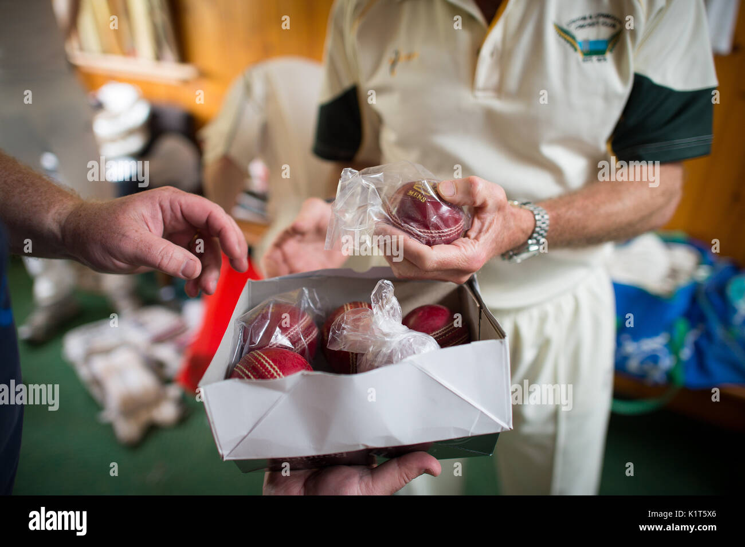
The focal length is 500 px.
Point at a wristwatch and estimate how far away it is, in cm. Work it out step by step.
Pixel: (534, 236)
Edge pixels: (521, 261), (539, 205)
Apparent size = sqrt((539 - 521)^2 + (261 - 205)^2) = 59 px
Actual size ≈ 6.5 cm
Distance from the camera = focal length * actual size / apparent size = 500 * 6.5 / 59 = 55.1 cm
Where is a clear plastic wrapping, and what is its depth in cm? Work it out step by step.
Pixel: (392, 208)
Edge pixels: (333, 206), (470, 215)
Apparent size = sqrt((470 - 333)^2 + (215 - 206)^2) = 137 px
Actual size ≈ 12.5 cm
Distance from the camera = focal length * actual size / apparent size = 500 * 12.5 / 137 = 45.6 cm
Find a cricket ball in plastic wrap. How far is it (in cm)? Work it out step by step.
Pixel: (270, 364)
Edge pixels: (233, 368), (307, 361)
Apparent size = sqrt((307 - 233)^2 + (368 - 361)^2) = 74 px
Actual size ≈ 6.4 cm
Distance from the camera = focal length * actual size / apparent size = 500 * 6.4 / 74 = 43.2 cm
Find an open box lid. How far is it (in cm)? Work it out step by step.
Pixel: (358, 397)
Edge pixels: (204, 402), (508, 384)
Apparent size = sqrt((508 - 204)^2 + (402 - 384)^2) = 305 px
Actual size ≈ 23.7 cm
Distance from the camera = focal length * actual size / apparent size = 500 * 23.7 / 305 = 38.9 cm
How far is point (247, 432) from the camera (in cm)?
38.7
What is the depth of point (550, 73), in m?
0.61
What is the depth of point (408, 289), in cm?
51.6
